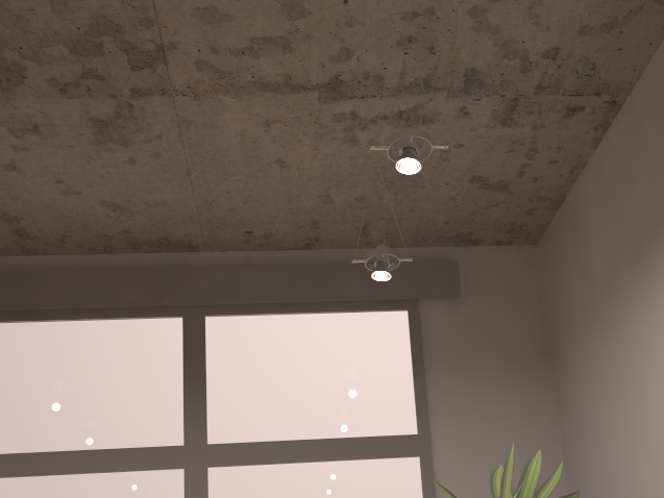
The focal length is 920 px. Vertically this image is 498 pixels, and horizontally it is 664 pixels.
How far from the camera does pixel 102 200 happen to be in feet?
12.5

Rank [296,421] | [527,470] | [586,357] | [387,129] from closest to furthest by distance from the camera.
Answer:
[527,470]
[387,129]
[586,357]
[296,421]

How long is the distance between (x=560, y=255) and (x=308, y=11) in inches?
70.5

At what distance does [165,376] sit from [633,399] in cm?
201

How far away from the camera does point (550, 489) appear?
7.62 feet

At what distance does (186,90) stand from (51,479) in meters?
1.78

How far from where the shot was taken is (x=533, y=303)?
4.29m

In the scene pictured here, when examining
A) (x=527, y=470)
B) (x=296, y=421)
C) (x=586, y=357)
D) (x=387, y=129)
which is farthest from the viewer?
(x=296, y=421)

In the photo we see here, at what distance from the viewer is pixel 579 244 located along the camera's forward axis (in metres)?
3.80

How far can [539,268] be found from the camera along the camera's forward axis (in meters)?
4.37

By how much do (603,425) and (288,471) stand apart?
4.43ft

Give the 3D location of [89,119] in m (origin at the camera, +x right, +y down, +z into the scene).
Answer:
(-0.82, -0.43, 3.28)

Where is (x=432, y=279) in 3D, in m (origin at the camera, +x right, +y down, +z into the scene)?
(0.46, 0.14, 4.26)

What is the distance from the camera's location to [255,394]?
13.3 feet

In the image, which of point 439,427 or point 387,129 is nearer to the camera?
point 387,129

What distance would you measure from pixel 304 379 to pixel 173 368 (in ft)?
1.90

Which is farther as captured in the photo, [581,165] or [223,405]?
[223,405]

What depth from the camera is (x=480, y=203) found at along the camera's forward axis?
3.99 metres

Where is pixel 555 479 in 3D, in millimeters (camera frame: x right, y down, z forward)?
(585, 603, 2333)

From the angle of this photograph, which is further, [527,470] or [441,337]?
[441,337]

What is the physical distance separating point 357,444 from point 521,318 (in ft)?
3.24

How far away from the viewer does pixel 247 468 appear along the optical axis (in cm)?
391

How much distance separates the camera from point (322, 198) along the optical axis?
3883 millimetres
